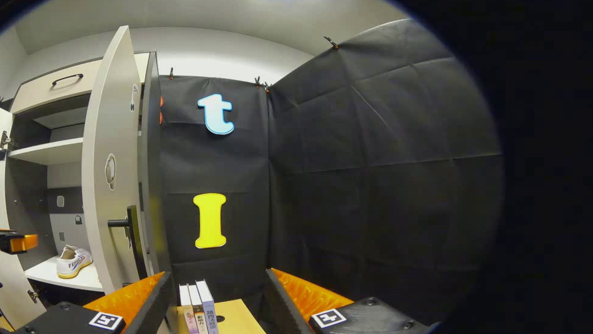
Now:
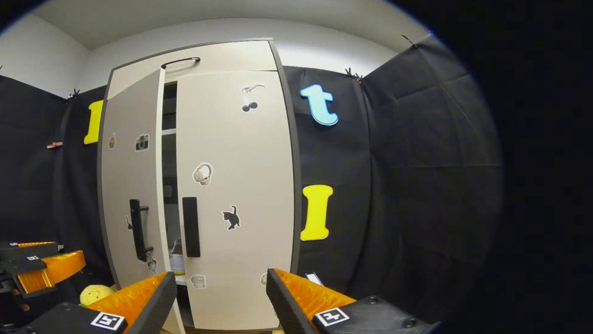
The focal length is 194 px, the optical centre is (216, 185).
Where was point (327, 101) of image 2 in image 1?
[225, 110]
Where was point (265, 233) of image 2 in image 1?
hidden
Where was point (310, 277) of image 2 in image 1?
[199, 284]
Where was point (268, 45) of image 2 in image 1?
[148, 58]
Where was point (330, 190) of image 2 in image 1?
[222, 197]
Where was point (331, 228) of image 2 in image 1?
[228, 235]
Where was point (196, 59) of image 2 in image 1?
[80, 75]
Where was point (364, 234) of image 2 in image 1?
[268, 240]
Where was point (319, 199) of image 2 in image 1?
[211, 207]
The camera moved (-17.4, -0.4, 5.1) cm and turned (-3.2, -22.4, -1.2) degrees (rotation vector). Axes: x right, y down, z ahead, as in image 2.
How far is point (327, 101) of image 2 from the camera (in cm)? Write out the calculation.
Match in image 1: (225, 110)
Lens distortion: too large to triangulate
Depth: about 88.8 cm
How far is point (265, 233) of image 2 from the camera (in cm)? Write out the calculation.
Match in image 1: hidden, so can't triangulate
Depth: about 42.6 cm
